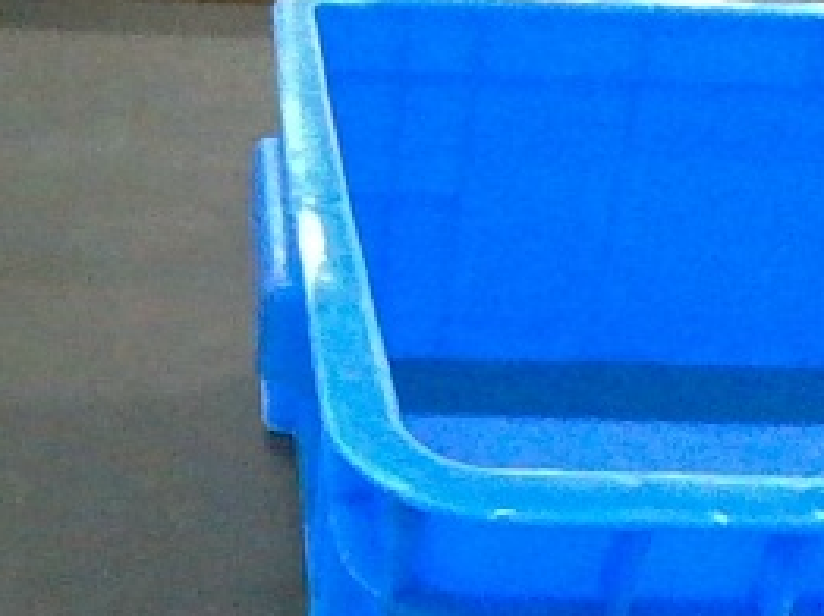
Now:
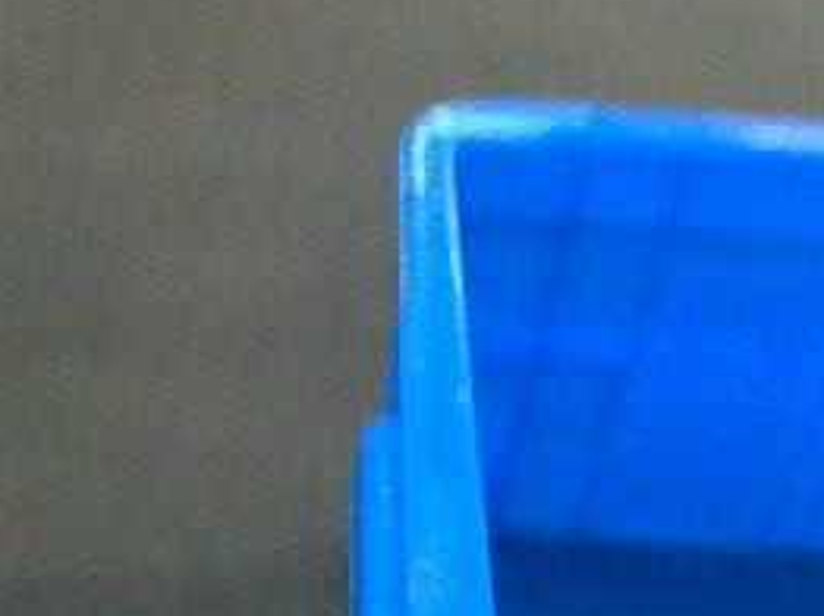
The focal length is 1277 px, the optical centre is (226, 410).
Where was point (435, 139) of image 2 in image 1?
[299, 3]
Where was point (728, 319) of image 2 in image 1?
[527, 147]
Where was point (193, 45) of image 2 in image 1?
[110, 93]
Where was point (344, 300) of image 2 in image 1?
[246, 241]
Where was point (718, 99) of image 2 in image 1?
hidden
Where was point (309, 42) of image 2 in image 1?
[208, 89]
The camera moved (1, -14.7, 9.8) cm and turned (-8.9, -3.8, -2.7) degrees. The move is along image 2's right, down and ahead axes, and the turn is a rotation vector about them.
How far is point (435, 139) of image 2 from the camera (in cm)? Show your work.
In image 1: (299, 3)
Lens distortion: small
Corrected for the turn = (299, 3) rotated by (8.9, 3.8, 2.7) degrees = (418, -226)
Shift in y = -226 - 139 = -365 px
Pixels from centre = -226 - 410 = -636 px
Depth = (focal length * move down - pixels from centre * move ahead) / shift = (1277 * (-14.7) - (-636) * 9.8) / (-365) = (-18771.9 - (-6232.8)) / (-365) = -12539.1 / (-365) = 34.4 cm
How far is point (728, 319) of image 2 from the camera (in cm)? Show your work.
In image 1: (527, 147)
Lens distortion: small
Corrected for the turn = (527, 147) rotated by (8.9, 3.8, 2.7) degrees = (652, -58)
Shift in y = -58 - 319 = -377 px
Pixels from centre = -58 - 410 = -468 px
Depth = (focal length * move down - pixels from centre * move ahead) / shift = (1277 * (-14.7) - (-468) * 9.8) / (-377) = (-18771.9 - (-4586.4)) / (-377) = -14185.5 / (-377) = 37.6 cm
